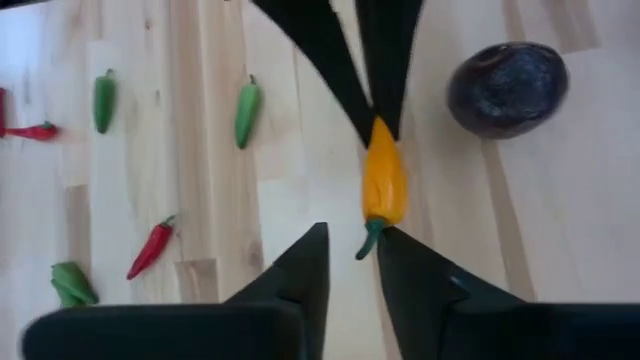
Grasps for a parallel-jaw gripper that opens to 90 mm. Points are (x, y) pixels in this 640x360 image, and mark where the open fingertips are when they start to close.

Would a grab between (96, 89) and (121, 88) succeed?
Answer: Yes

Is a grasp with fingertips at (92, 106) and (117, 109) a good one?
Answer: Yes

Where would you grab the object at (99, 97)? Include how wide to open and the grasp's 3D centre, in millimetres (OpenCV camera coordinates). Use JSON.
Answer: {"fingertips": [[92, 104], [120, 104]], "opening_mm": 35, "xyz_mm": [-212, -78, 314]}

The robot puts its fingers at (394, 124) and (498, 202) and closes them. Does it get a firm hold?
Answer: No

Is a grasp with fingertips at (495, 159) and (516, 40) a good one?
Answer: Yes

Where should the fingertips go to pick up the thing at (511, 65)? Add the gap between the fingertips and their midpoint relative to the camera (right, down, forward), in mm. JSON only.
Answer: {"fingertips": [[441, 64], [554, 134]], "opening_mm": 84, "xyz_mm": [113, -57, 212]}

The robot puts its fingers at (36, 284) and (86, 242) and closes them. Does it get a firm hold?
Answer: No

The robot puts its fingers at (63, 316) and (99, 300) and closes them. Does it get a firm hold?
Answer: No

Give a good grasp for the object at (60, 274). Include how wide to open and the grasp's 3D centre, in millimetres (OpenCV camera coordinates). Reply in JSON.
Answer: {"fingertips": [[57, 298], [88, 267]], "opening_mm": 44, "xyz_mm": [-235, 93, 300]}

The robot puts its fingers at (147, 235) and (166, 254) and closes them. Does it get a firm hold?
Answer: Yes

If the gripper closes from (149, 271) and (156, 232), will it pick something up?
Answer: No

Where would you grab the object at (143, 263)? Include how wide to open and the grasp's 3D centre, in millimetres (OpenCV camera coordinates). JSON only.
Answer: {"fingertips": [[141, 237], [167, 261]], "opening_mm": 35, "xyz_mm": [-149, 58, 284]}

